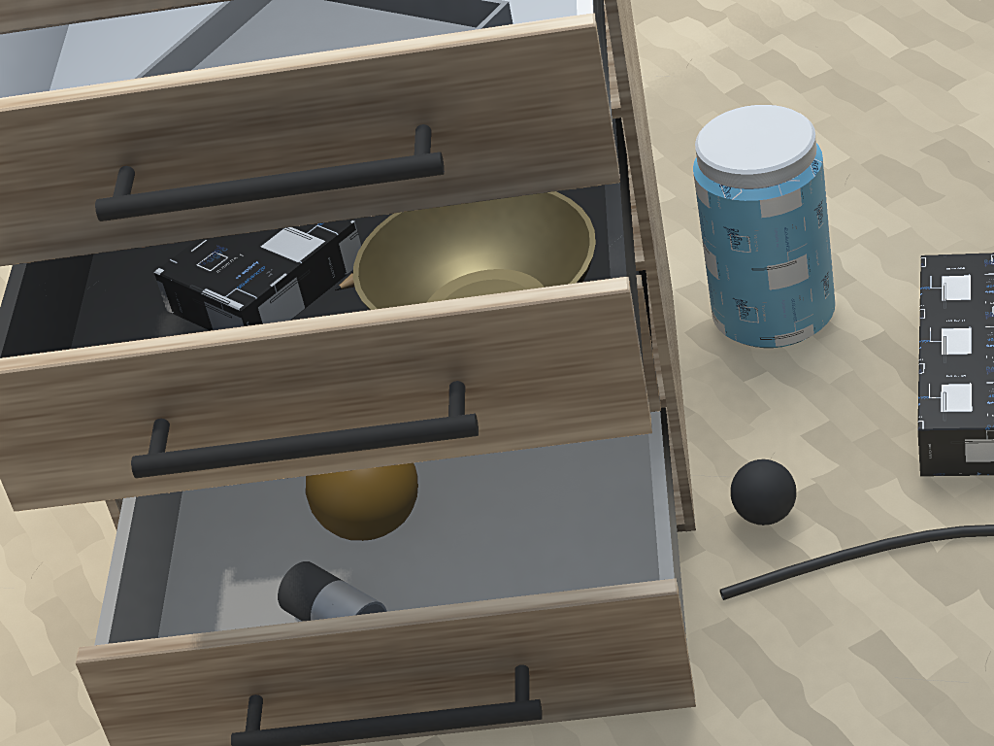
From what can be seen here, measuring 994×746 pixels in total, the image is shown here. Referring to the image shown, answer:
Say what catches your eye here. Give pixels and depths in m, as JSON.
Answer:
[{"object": "bowl", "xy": [475, 251], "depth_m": 1.209}, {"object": "box", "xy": [257, 274], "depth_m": 1.196}]

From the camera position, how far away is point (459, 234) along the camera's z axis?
1.209 meters

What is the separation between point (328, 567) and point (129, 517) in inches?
5.05

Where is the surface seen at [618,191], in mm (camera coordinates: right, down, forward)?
(63, -93, 1124)

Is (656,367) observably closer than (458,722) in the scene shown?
No

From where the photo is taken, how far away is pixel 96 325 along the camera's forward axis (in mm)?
1235

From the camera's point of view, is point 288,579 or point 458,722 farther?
point 288,579

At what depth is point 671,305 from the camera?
142.6 cm

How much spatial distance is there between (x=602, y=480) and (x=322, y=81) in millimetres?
410

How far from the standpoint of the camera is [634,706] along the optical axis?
1213 mm

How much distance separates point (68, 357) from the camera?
1.064 meters

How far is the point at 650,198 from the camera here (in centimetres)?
126.2

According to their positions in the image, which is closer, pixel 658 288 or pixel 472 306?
pixel 472 306

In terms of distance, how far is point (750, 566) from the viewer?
1300mm

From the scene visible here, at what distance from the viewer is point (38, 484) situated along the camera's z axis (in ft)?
3.646

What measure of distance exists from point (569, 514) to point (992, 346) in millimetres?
283

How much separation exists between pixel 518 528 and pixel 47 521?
32.4 cm

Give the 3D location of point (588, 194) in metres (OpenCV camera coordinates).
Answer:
(0.053, -0.102, 1.253)
